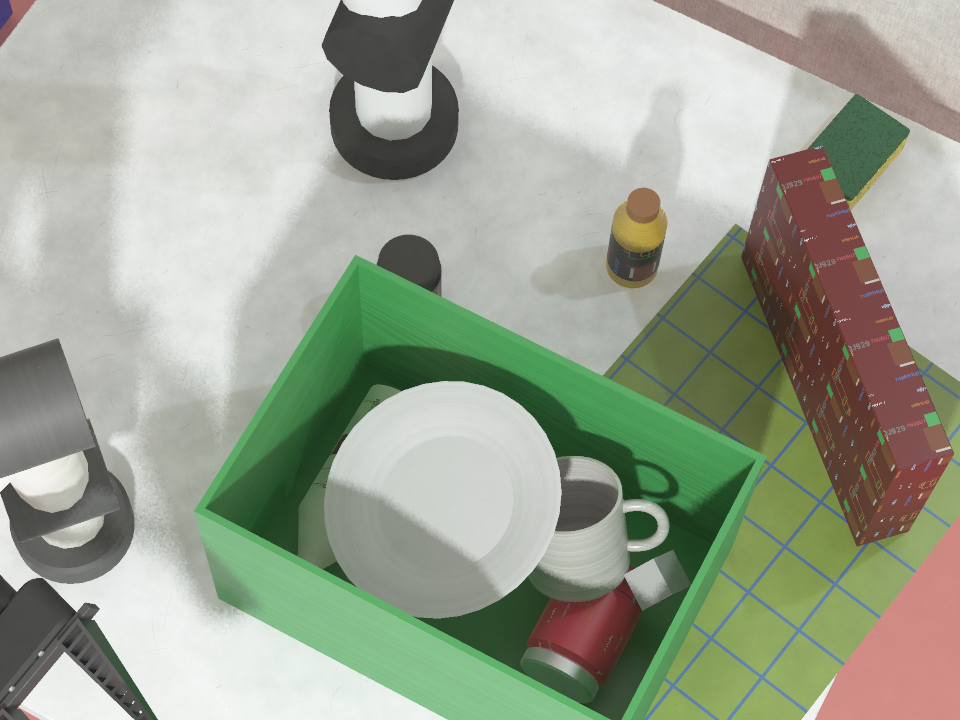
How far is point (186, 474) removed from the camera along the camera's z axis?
77.86 inches

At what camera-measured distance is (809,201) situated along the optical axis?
1891 mm

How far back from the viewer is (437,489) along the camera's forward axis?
5.986ft

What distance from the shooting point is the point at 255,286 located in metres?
2.058

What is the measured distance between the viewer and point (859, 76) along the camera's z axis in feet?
7.323

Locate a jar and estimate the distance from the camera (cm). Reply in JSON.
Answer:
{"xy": [581, 642], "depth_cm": 183.8}

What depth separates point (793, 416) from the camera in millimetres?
2013

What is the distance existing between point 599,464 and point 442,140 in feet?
1.361

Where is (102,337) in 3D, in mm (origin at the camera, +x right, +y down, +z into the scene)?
(-351, -21, 2032)

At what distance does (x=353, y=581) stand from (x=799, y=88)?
28.17 inches

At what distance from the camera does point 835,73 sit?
7.378 ft

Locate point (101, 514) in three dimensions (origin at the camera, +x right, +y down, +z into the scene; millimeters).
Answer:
(-320, 131, 1847)

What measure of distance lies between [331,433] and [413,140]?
301 millimetres

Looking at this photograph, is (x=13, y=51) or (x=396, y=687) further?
(x=13, y=51)

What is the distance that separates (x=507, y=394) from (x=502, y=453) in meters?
0.094

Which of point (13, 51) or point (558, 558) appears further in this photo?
point (13, 51)

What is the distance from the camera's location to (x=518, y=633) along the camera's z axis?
1.918m

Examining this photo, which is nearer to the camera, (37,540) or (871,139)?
(37,540)

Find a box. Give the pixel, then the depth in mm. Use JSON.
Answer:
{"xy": [843, 348], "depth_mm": 1846}
